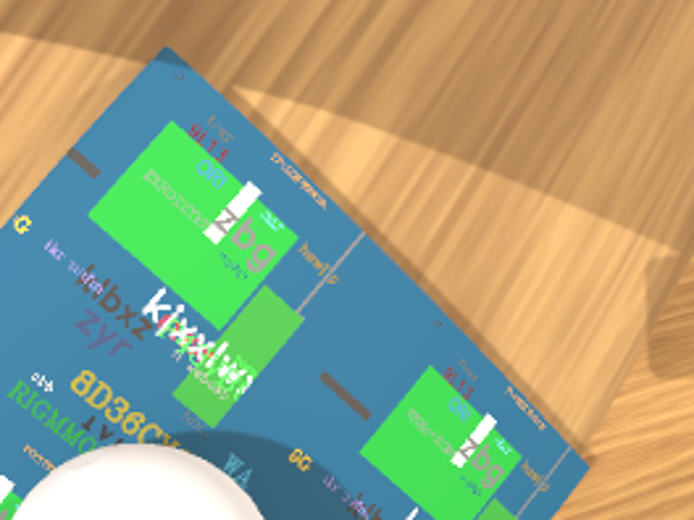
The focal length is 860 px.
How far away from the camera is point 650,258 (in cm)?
25.6

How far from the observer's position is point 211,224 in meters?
0.19

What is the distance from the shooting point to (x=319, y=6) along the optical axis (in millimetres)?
212

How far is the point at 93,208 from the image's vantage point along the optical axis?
17.9 cm

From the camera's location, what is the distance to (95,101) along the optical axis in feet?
0.63

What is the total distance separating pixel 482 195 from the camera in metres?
0.23

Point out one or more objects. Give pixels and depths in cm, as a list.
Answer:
- book (46, 358): 17.6 cm

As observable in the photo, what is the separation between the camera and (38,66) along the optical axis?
0.615 feet
